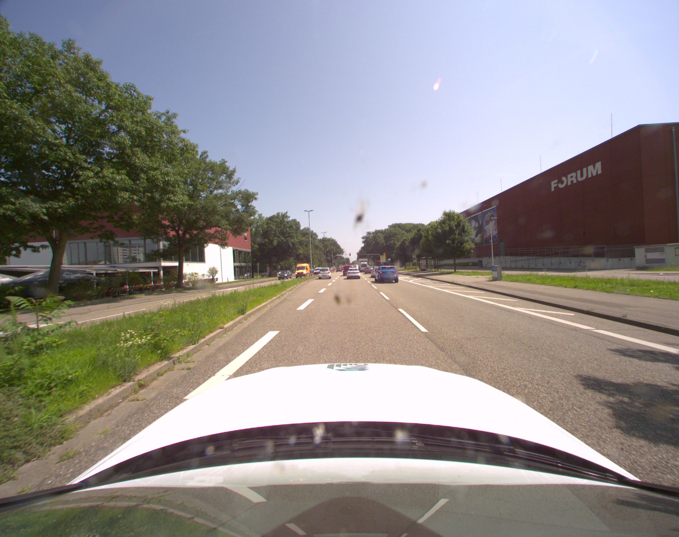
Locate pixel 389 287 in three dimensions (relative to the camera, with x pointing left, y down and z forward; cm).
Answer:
(-322, 142, 1799)

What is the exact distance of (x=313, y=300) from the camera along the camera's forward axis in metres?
11.8

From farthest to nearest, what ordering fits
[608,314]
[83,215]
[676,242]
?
[676,242], [83,215], [608,314]

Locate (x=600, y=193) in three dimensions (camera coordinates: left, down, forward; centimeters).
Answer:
(-2553, -721, 2531)

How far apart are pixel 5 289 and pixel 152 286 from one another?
1276 cm

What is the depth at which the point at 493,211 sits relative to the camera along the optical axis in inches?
1740

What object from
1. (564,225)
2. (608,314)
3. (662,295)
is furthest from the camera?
(564,225)

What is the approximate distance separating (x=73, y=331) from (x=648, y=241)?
35.5 metres

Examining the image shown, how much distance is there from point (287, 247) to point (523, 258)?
4736cm

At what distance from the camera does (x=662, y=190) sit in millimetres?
21610

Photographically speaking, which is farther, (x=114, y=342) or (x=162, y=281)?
(x=162, y=281)

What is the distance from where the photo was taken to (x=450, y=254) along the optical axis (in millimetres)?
32415

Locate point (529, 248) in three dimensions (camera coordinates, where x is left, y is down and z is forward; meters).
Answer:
(-26.10, -2.63, 35.79)

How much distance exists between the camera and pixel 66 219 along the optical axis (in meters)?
15.7

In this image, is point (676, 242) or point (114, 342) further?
point (676, 242)

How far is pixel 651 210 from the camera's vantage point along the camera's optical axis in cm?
2166

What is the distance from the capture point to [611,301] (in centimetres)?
817

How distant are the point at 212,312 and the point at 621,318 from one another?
1059 centimetres

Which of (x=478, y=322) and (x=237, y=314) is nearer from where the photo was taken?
(x=478, y=322)

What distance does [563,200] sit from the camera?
29677 mm

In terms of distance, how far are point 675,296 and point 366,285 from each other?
1544 cm

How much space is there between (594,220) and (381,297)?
28.2 metres

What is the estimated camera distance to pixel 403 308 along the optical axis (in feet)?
29.3
